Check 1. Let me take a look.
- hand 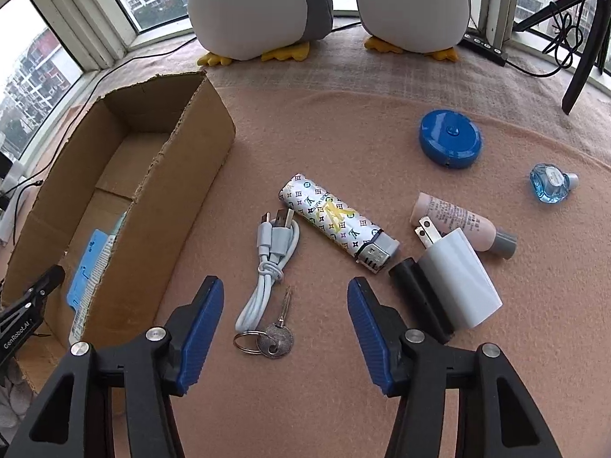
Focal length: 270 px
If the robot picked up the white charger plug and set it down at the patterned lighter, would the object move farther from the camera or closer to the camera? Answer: farther
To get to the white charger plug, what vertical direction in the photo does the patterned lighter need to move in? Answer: down
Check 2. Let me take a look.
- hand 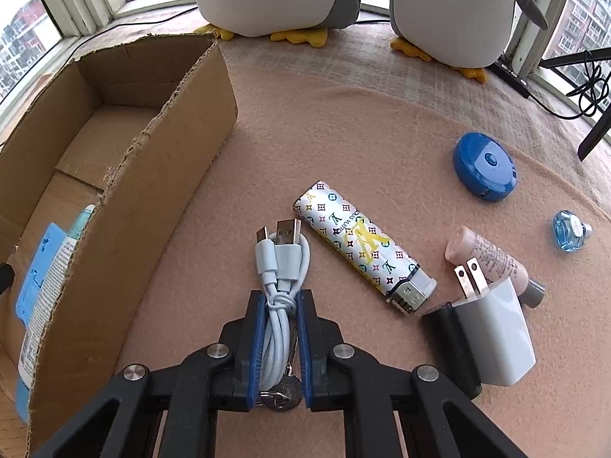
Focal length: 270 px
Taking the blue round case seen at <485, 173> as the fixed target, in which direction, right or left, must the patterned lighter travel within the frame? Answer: right
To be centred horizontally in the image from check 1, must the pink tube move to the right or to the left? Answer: left
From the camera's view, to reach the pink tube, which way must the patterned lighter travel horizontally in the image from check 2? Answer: right
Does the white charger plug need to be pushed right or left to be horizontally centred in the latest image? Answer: left
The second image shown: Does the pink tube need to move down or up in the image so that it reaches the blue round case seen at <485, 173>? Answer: up
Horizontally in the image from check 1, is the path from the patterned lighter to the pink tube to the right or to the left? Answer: right
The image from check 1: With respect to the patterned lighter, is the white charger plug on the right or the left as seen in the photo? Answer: right
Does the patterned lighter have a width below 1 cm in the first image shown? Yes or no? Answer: No.
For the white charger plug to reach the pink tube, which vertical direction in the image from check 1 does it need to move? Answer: up
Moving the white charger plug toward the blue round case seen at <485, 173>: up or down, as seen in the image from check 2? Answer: up
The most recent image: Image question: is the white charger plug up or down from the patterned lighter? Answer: down
